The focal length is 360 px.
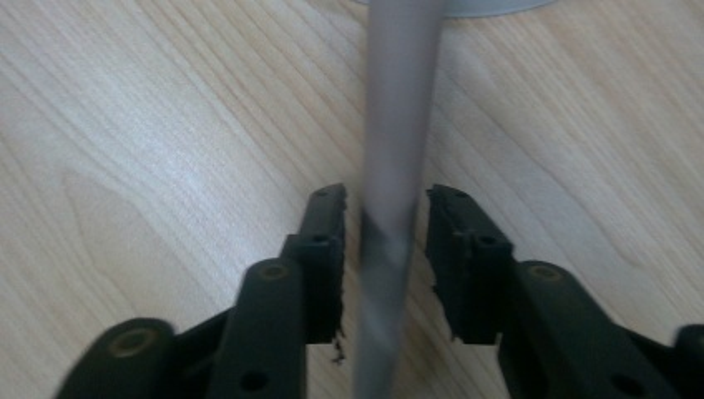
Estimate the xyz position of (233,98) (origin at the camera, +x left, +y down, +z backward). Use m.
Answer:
(0.039, -0.033, -0.120)

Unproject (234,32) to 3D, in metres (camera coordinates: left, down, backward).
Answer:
(0.039, -0.055, -0.120)

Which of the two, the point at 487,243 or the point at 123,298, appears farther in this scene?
the point at 123,298

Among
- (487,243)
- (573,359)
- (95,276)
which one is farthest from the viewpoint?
(95,276)

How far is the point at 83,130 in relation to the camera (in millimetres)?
118

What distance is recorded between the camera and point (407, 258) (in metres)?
0.10

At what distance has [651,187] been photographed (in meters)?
0.12

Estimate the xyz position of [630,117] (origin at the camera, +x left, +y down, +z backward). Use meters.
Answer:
(-0.097, -0.028, -0.124)

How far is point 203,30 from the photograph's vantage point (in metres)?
0.12

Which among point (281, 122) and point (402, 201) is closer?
point (402, 201)

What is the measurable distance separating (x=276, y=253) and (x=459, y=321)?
0.218 feet

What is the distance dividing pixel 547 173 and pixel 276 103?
0.10 metres

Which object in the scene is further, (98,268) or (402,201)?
(98,268)

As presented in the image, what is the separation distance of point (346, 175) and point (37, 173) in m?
0.10

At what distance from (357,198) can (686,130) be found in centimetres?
11.7

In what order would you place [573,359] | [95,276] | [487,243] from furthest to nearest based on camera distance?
[95,276], [487,243], [573,359]

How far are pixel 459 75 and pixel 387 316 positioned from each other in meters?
0.08

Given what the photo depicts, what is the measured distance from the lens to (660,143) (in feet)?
0.41

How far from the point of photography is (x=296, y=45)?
0.395 ft

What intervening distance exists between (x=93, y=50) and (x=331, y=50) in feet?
0.26

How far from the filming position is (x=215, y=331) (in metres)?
0.06

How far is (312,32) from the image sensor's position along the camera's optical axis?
0.396 feet

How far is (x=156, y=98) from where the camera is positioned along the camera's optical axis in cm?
11.9
